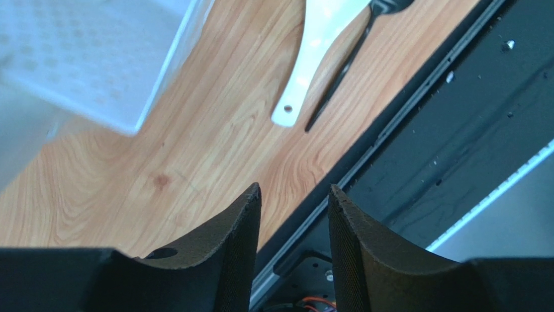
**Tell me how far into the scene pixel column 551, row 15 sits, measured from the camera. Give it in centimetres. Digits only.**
20.5

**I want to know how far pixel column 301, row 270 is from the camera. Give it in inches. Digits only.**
13.5

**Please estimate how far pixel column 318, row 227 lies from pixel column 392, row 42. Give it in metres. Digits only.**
0.181

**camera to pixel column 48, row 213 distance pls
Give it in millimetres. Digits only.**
304

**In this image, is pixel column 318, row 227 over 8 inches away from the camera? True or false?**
true

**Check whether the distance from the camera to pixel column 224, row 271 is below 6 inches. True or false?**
true

